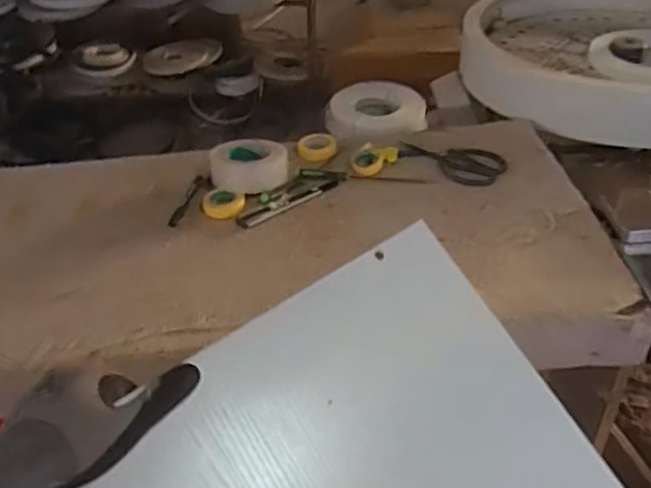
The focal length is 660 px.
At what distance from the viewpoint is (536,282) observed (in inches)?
33.47

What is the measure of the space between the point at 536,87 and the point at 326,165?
550mm

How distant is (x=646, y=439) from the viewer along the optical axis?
180.1 centimetres

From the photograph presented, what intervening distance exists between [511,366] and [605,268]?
34.6cm

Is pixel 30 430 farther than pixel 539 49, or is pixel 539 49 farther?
pixel 539 49

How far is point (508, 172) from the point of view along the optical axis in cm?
107.0

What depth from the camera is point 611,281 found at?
0.86 metres

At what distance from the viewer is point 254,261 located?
0.94 metres

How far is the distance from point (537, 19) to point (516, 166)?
2.217 feet

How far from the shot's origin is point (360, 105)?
2779 mm

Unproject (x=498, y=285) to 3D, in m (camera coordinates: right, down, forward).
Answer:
(0.222, 0.053, 0.843)

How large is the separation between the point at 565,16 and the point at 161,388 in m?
1.48

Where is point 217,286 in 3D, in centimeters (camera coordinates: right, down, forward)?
(-14.9, 5.8, 90.2)

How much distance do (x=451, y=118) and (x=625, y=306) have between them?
2.202ft

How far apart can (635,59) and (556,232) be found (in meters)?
0.61

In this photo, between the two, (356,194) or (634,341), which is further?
(356,194)

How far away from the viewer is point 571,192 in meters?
1.02

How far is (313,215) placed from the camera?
1.01 m

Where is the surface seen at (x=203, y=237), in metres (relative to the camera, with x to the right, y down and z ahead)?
(-0.183, -0.010, 0.986)

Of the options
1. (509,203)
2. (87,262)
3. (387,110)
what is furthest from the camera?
(387,110)

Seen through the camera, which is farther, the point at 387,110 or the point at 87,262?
the point at 387,110

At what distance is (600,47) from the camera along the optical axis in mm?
1398

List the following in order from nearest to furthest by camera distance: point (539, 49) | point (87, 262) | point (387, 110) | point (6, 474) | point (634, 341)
point (6, 474), point (634, 341), point (87, 262), point (539, 49), point (387, 110)
